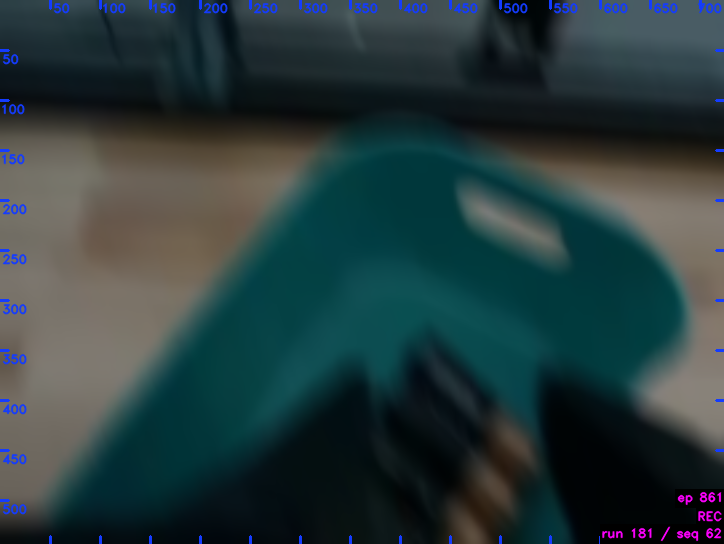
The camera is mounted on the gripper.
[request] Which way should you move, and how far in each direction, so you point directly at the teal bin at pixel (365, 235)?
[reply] 2.2 centimetres to the left, 0.9 centimetres up
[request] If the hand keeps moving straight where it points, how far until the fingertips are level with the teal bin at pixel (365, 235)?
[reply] 8.4 centimetres
